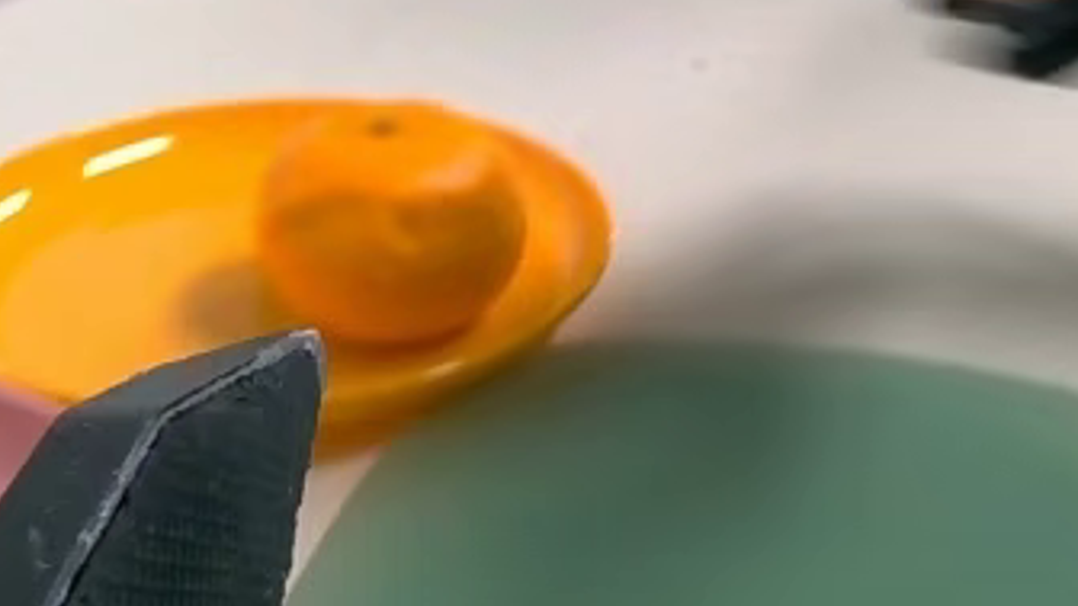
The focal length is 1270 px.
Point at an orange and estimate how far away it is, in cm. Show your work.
Position in the image: (396, 213)
Endpoints: (261, 224), (524, 224)
Apparent size = 524 - 261 = 263 px
Physical size: about 6.9 cm
Distance from the camera = focal length * physical size / apparent size = 1270 * 6.9 / 263 = 33.3 cm
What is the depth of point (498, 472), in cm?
30.1
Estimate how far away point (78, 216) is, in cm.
40.5
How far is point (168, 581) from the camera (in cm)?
7.2
